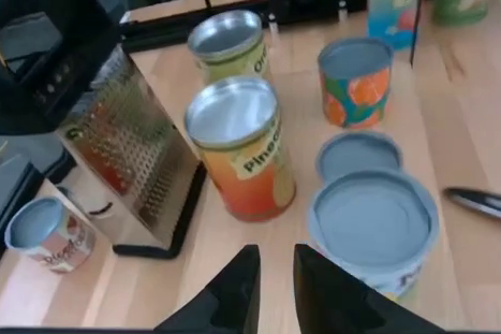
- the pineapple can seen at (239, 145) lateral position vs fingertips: Left 1.2 cm.
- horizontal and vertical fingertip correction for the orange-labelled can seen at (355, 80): Right 8.4 cm, up 4.8 cm.
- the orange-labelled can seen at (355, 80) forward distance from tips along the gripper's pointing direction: 20.8 cm.
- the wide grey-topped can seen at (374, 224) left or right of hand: Right.
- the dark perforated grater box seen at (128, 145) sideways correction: Left 10.7 cm.
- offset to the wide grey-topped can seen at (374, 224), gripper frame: Right 6.0 cm, down 2.2 cm, forward 7.2 cm.
